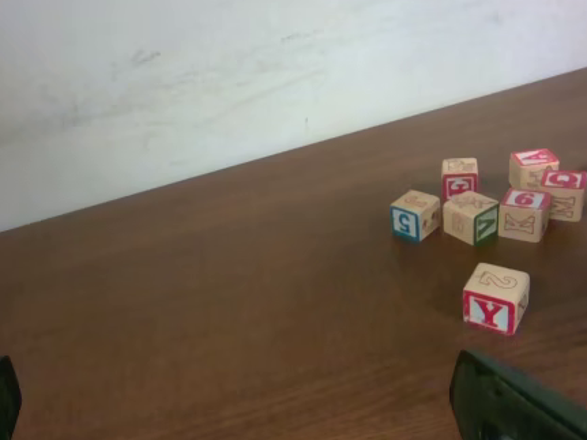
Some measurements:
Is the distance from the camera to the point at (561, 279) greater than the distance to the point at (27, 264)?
no
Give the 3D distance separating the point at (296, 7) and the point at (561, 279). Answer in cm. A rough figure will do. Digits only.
43
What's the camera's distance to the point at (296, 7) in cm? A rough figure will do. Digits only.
56
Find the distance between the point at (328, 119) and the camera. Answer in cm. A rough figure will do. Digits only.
64
